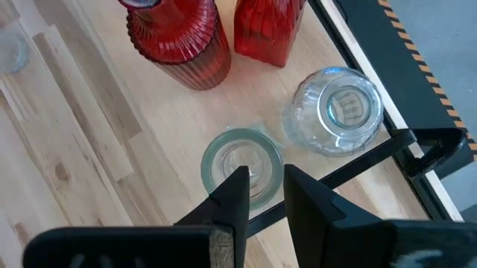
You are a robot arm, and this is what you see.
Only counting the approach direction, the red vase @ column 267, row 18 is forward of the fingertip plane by 3 in.
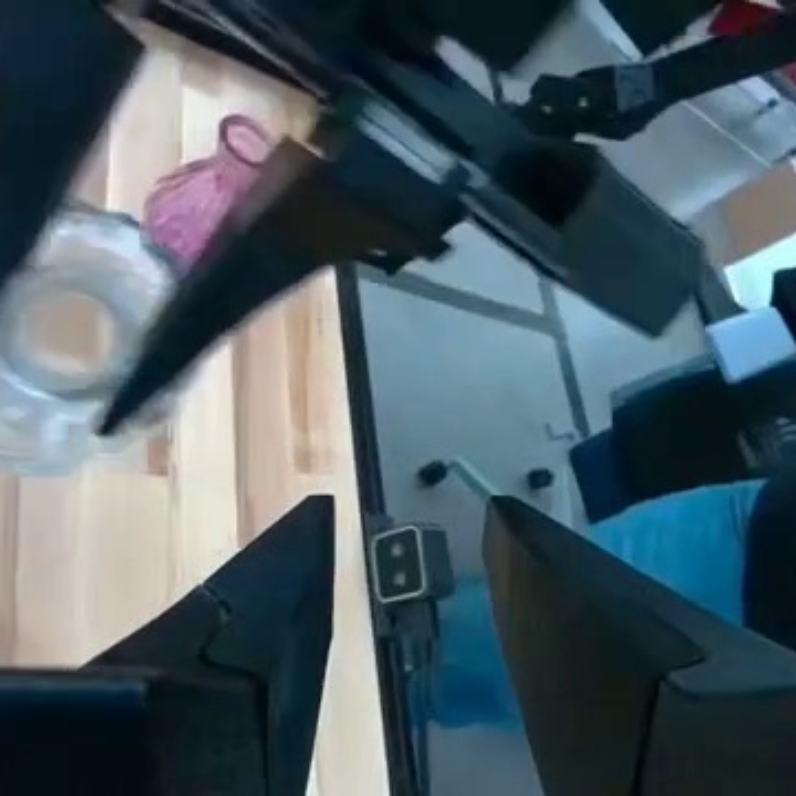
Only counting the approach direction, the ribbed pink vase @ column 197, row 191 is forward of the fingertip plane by 14 in.
